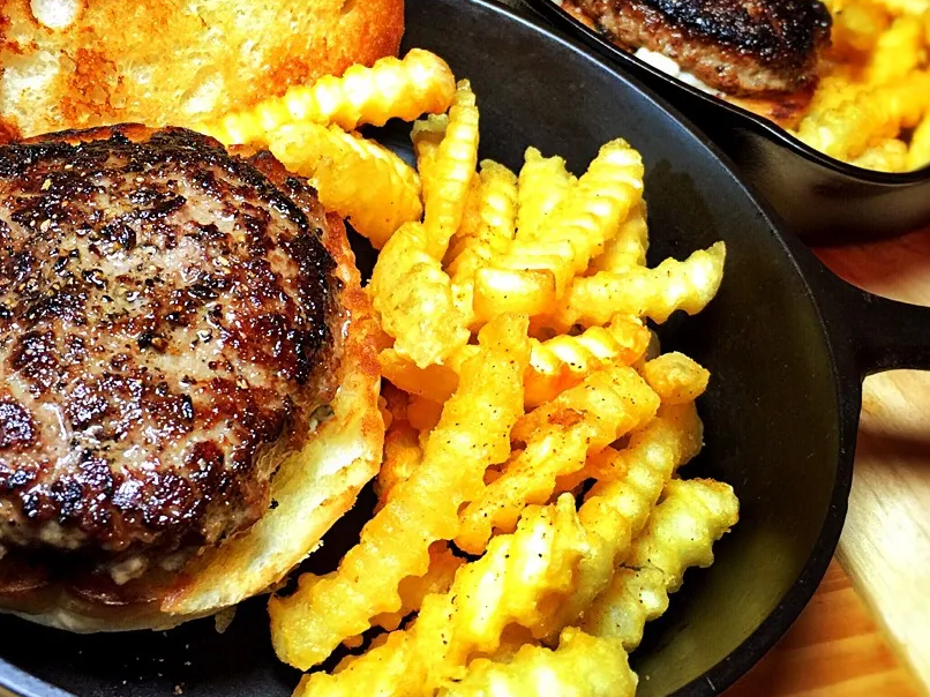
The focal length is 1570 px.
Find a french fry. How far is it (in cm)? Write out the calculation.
Location: (411, 507)
Endpoints: (297, 666), (525, 320)
Span in the image = sqrt((525 - 297)^2 + (666 - 320)^2) = 414 px
Actual span ≈ 8.2 cm
Depth = focal length * actual span / span in the image = 1570 * 8.2 / 414 = 31.1 cm
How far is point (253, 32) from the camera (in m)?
0.387
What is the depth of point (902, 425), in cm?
40.7
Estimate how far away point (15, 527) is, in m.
0.294
